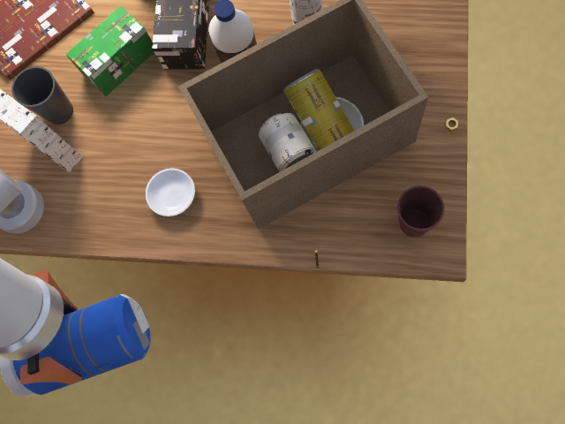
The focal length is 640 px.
| the bowl near 169,192 camera depth | 107.1 cm. |
| farther from camera (point 325,15 vs the cup near 37,90) | The cup near 37,90. |
| true distance point 367,0 to the cup near 37,90 | 59.3 cm. |
